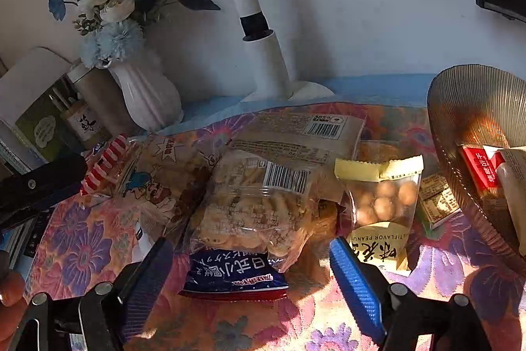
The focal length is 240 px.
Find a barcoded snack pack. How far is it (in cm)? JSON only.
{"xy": [260, 204], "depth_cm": 14.8}
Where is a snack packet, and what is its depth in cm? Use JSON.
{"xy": [382, 190], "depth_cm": 15.0}
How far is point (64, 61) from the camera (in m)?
0.390
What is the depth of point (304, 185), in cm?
14.9
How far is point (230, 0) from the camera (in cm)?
29.2
